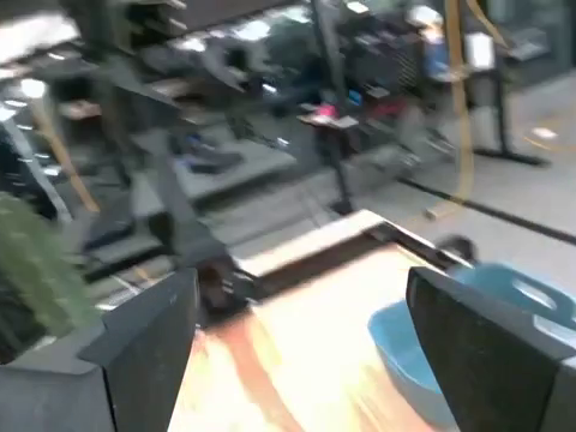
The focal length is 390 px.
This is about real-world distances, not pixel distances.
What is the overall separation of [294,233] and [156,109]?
2.675 meters

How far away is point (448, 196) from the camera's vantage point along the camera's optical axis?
290.6 centimetres

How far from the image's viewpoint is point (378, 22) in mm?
2607

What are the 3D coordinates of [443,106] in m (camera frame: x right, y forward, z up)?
(1.322, 3.369, 0.937)

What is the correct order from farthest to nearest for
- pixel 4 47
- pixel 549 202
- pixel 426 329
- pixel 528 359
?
pixel 4 47, pixel 549 202, pixel 426 329, pixel 528 359

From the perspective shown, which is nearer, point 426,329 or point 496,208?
point 426,329

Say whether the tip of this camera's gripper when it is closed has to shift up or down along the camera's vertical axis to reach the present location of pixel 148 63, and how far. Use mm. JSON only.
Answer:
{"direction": "up", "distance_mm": 143}

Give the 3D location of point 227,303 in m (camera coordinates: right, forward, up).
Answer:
(-0.111, 0.704, -0.159)

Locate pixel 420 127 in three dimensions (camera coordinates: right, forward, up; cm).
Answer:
(122.6, 366.3, 81.8)

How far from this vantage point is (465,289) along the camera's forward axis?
0.089 metres

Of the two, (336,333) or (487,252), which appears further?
(487,252)

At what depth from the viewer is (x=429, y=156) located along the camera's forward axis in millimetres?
3599

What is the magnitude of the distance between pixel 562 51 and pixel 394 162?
2348 millimetres

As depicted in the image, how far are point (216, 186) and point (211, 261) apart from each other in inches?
16.92

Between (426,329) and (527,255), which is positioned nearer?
(426,329)

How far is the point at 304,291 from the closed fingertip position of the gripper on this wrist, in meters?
0.624

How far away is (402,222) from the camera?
107.06 inches

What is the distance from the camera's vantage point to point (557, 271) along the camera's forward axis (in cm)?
185.7

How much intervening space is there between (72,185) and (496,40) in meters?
3.492

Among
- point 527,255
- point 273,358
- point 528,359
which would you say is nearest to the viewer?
point 528,359

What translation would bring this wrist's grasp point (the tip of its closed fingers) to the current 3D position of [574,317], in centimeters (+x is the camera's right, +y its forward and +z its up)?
(29.4, 30.9, -8.8)

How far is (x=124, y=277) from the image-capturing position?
99.5 centimetres

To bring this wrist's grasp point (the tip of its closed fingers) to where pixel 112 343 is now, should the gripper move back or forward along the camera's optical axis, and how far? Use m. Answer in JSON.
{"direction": "back", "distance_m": 0.047}

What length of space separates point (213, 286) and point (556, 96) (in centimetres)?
478.1

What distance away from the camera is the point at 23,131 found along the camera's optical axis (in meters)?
3.112

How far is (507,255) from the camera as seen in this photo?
2.069m

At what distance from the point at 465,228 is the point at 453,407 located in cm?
255.1
